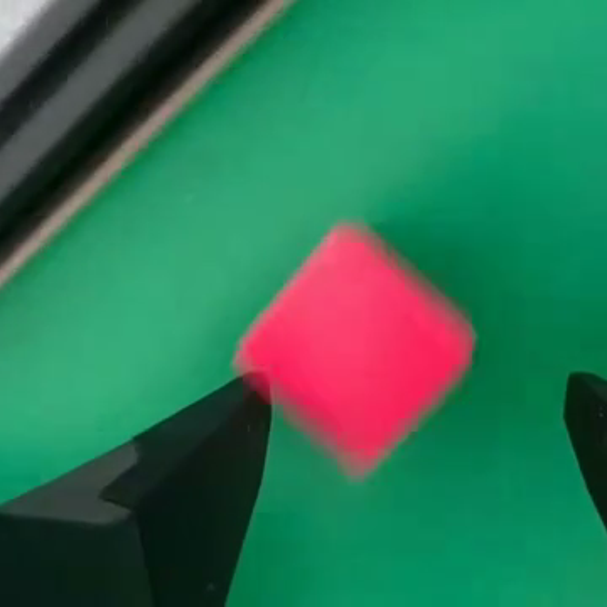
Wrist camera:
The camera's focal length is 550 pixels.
The red cube at <356, 346>: does the gripper go up or down in its camera picture to point straight at it? Reply in plain English. In the gripper's camera frame, the direction toward the red cube at <356, 346> is up.
Camera distance of the red cube at <356, 346>? No need to be exact. Reply in plain English. Along the camera's viewing axis, the red cube at <356, 346> is 0.10 m out.
